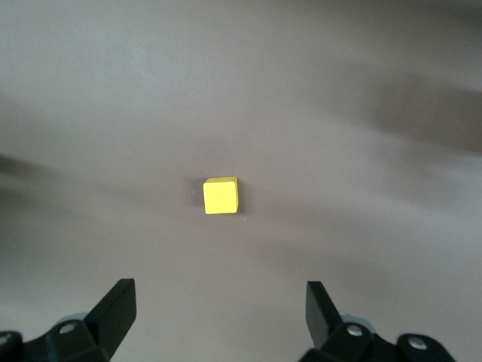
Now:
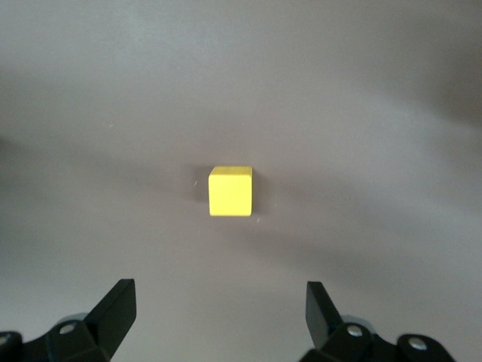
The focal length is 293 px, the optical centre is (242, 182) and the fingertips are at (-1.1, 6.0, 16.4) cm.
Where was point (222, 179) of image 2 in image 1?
[213, 185]
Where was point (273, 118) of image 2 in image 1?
[250, 139]
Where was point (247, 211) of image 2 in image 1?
[234, 208]
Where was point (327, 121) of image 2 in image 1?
[292, 139]
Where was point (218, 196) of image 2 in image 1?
[211, 198]
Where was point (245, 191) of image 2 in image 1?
[231, 192]
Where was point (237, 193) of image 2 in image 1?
[225, 194]
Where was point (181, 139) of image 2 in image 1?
[180, 158]
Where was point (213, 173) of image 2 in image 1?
[207, 182]
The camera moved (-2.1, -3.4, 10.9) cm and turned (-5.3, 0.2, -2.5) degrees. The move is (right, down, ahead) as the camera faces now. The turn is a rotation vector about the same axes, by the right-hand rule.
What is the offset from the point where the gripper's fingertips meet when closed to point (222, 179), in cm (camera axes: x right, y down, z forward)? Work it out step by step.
Match in image 1: (213, 185)
Lens distortion: small
Without the rotation = (213, 185) rotated by (5.3, -0.2, 2.5) degrees = (212, 157)
Shift in y = 157 − 179 = -22 px
Pixels from centre = 157 − 182 = -25 px
Depth = (focal length × move down − pixels from centre × move ahead) / shift = (293 × (-3.4) − (-25) × 10.9) / (-22) = (-996.2 − (-272.5)) / (-22) = -723.7 / (-22) = 32.9 cm
Right of the camera = (x − centre x) × depth / focal length = (222 − 242) × 32.9 / 293 = -2.2 cm
Down from the camera = (y − centre y) × depth / focal length = (179 − 182) × 32.9 / 293 = -0.3 cm
Offset = (right, down, depth) − fingertips = (-2.2, -0.3, 32.9) − (-1.1, 6.0, 16.4) = (-1.1, -6.3, 16.5) cm
Between the fingers? no
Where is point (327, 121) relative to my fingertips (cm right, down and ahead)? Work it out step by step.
Match in image 1: (292, 139)
Lens distortion: small
Without the rotation = (292, 139) rotated by (5.3, -0.2, 2.5) degrees = (294, 113)
Shift in x = 294 − 327 = -33 px
Pixels from centre = 294 − 242 = 52 px
Depth = (focal length × move right − pixels from centre × move ahead) / shift = (293 × (-2.1) − 52 × 10.9) / (-33) = (-615.3 − 566.8) / (-33) = -1182.1 / (-33) = 35.8 cm
Right of the camera = (x − centre x) × depth / focal length = (327 − 242) × 35.8 / 293 = 10.4 cm
Down from the camera = (y − centre y) × depth / focal length = (121 − 182) × 35.8 / 293 = -7.5 cm
Offset = (right, down, depth) − fingertips = (10.4, -7.5, 35.8) − (-1.1, 6.0, 16.4) = (11.5, -13.5, 19.4) cm
Between the fingers? no
